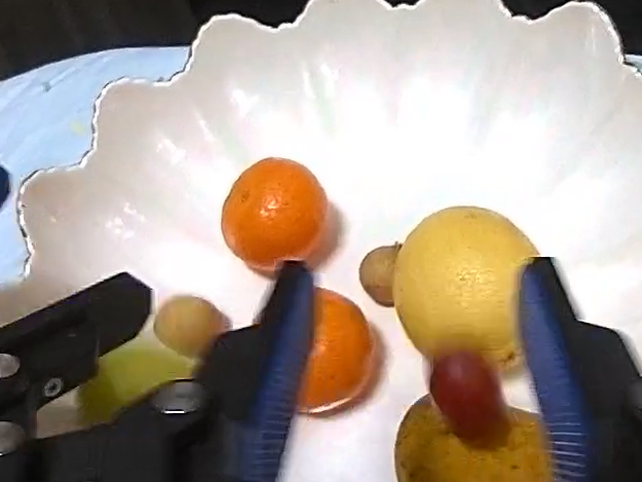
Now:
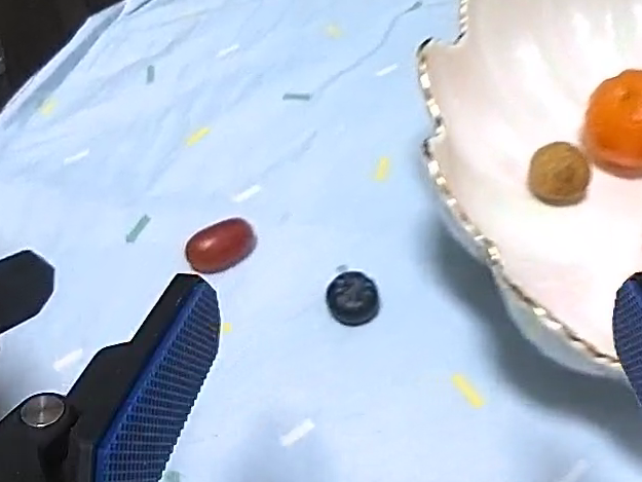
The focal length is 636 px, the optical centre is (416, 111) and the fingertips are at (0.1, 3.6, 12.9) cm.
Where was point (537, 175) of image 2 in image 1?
[162, 319]
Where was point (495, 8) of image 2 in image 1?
[133, 111]
